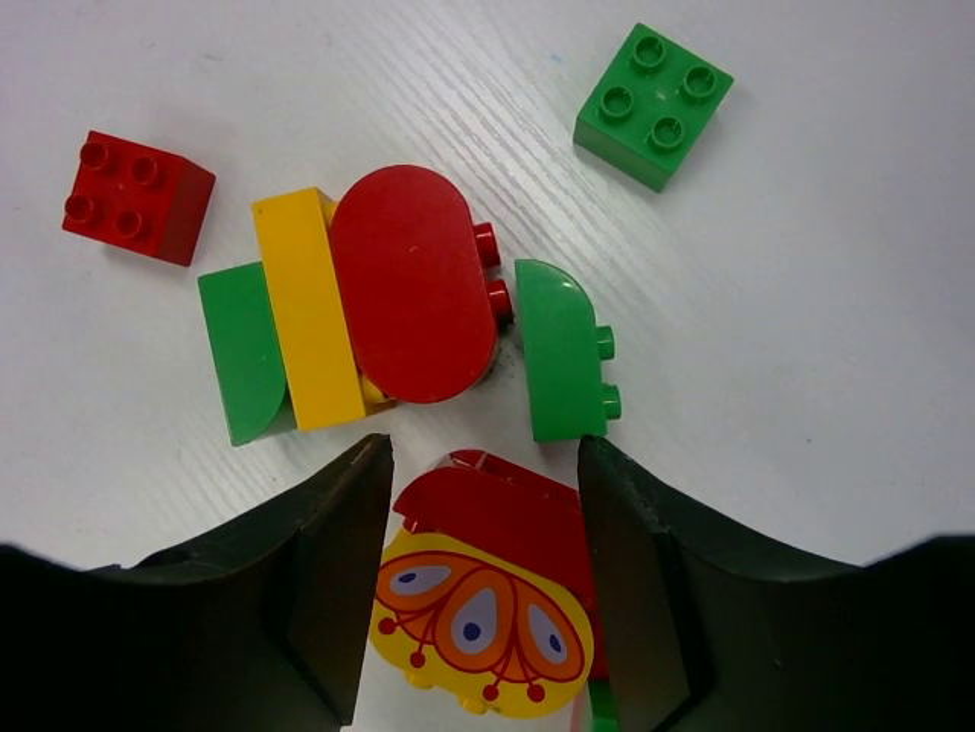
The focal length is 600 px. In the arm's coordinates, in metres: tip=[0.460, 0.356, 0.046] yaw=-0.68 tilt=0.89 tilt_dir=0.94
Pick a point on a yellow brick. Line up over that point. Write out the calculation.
Yellow brick: pixel (293, 232)
Going straight down, the gripper lands at: (491, 435)
Offset right in the image ≈ -0.049 m
Offset up in the image ≈ 0.056 m
Image right, in the arm's axes = (cos(yaw), sin(yaw)) = (cos(-0.68), sin(-0.68)) = (0.778, -0.629)
Image up, in the arm's axes = (-sin(yaw), cos(yaw)) = (0.629, 0.778)
Move = offset right × image right + offset up × image up = -0.049 × (0.778, -0.629) + 0.056 × (0.629, 0.778) = (-0.003, 0.074) m
Target = tip + move = (0.460, 0.356) + (-0.003, 0.074) = (0.457, 0.430) m
Length of the move = √((-0.003)² + 0.074²) = 0.074 m
Lined up already (within 0.02 m)? 0.074 ≥ 0.02, so no
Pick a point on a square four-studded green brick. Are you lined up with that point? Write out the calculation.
Square four-studded green brick: pixel (658, 95)
Going straight down, the gripper lands at: (491, 435)
Offset right in the image ≈ 0.048 m
Offset up in the image ≈ 0.094 m
Image right, in the arm's axes = (cos(yaw), sin(yaw)) = (cos(-0.68), sin(-0.68)) = (0.778, -0.629)
Image up, in the arm's axes = (-sin(yaw), cos(yaw)) = (0.629, 0.778)
Move = offset right × image right + offset up × image up = 0.048 × (0.778, -0.629) + 0.094 × (0.629, 0.778) = (0.096, 0.043) m
Target = tip + move = (0.460, 0.356) + (0.096, 0.043) = (0.556, 0.399) m
Length of the move = √(0.096² + 0.043²) = 0.105 m
Lined up (within 0.02 m)? 0.105 ≥ 0.02, so no
